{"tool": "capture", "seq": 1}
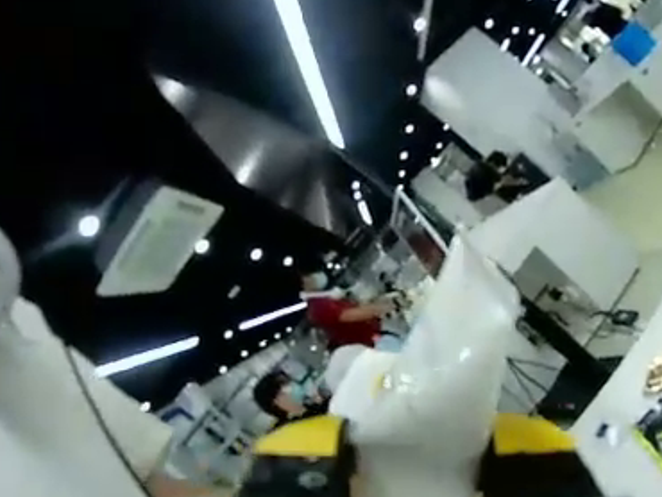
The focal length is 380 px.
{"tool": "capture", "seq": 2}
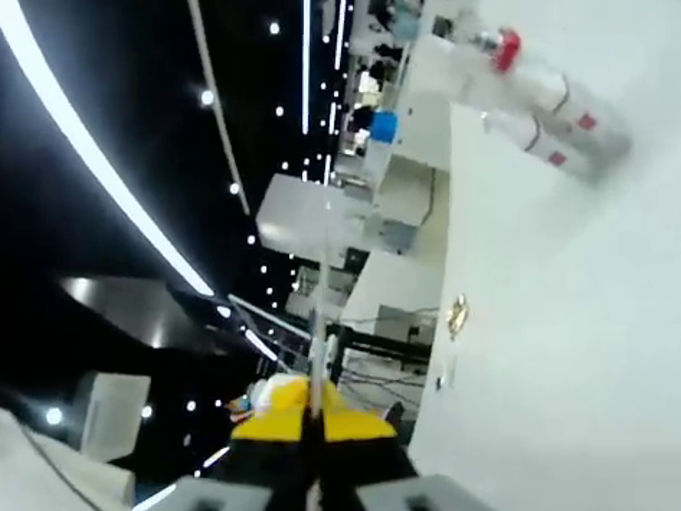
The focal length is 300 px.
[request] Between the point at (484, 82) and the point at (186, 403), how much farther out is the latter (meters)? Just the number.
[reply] 3.60
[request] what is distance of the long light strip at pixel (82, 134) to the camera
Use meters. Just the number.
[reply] 1.16
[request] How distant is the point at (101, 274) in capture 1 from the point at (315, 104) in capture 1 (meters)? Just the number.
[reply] 2.23
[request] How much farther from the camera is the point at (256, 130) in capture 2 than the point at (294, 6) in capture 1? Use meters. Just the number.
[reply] 2.21
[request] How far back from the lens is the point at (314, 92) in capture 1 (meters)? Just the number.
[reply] 2.91
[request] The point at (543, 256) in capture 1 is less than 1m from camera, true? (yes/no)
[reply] No.
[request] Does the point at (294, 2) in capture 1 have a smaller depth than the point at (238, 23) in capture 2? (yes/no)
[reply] Yes.
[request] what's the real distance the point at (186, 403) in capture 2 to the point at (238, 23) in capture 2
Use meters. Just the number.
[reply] 5.34
